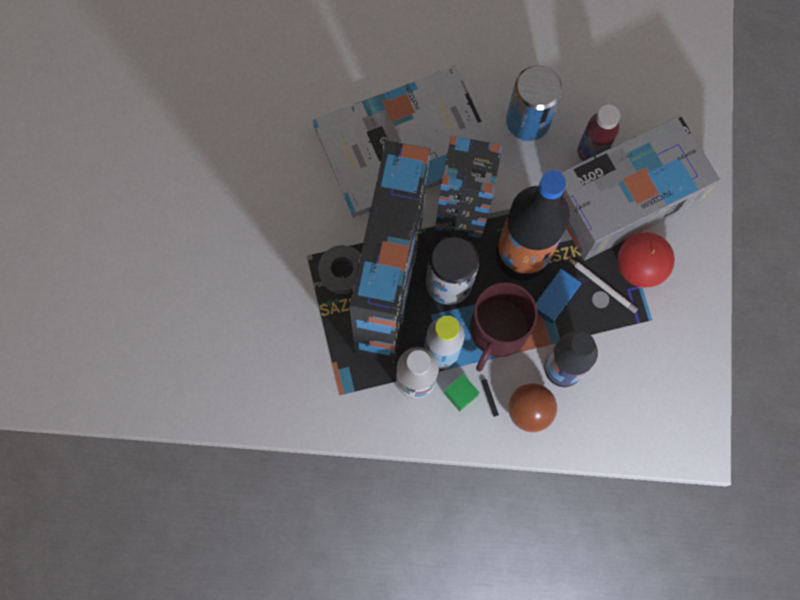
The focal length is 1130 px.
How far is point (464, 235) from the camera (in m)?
1.613
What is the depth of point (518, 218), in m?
1.417
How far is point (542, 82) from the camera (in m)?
1.549
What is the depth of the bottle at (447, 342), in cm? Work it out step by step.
Physical span ≈ 4.7 cm
Endpoints: (426, 336), (460, 347)
Span in pixels = sqrt((460 - 426)^2 + (347 - 336)^2) = 36 px
Depth = focal length * physical span / span in pixels = 1130 * 4.7 / 36 = 147.5 cm
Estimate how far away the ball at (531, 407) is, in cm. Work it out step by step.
Physical span ≈ 6.5 cm
Endpoints: (515, 425), (549, 390)
Span in pixels = sqrt((549 - 515)^2 + (425 - 390)^2) = 49 px
Depth = focal length * physical span / span in pixels = 1130 * 6.5 / 49 = 149.9 cm
